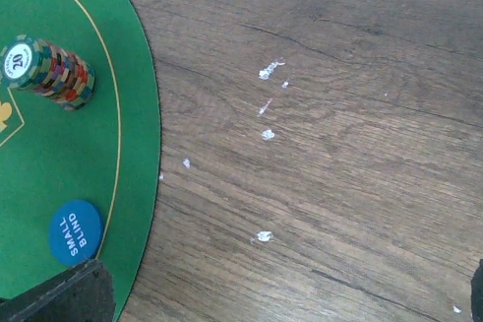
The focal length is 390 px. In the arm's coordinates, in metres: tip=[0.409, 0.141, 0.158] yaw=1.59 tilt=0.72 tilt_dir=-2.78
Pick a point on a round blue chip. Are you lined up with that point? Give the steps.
Round blue chip: pixel (77, 224)
Where the gripper would land if lowered straight down: (360, 257)
Error right in the picture: about -0.209 m
Error up in the picture: about 0.021 m
Picture right, in the arm's axes = (cos(yaw), sin(yaw)) = (cos(1.59), sin(1.59)) = (-0.019, 1.000)
Picture up, in the arm's axes = (-sin(yaw), cos(yaw)) = (-1.000, -0.019)
Move = error right * picture right + error up * picture up = -0.209 * (-0.019, 1.000) + 0.021 * (-1.000, -0.019) = (-0.017, -0.209) m
New position = tip + move = (0.409, 0.141) + (-0.017, -0.209) = (0.392, -0.068) m
Distance to move = sqrt((-0.017)^2 + (-0.209)^2) = 0.210 m
Lined up (within 0.02 m)? 0.210 >= 0.02, so no
